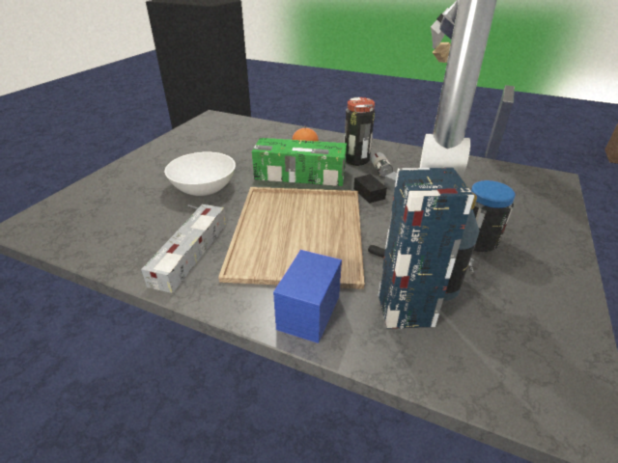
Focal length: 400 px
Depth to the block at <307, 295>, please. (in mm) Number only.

498

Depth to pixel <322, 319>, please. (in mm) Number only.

517

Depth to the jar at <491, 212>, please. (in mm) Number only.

632

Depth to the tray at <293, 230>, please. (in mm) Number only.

730

